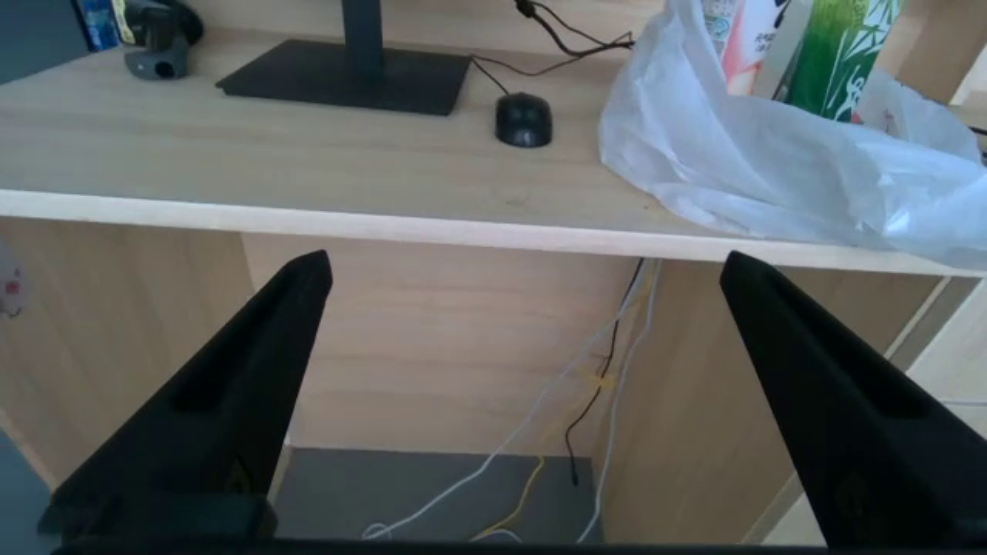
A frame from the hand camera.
Ignore everything else; how wide is the mouse located at [522, 108]? [centimeters] Reply in plain English. Close to 5 cm.
Find the depth of the mouse located at [522, 108]. [centimeters] Reply in plain English. 44 cm, roughly.
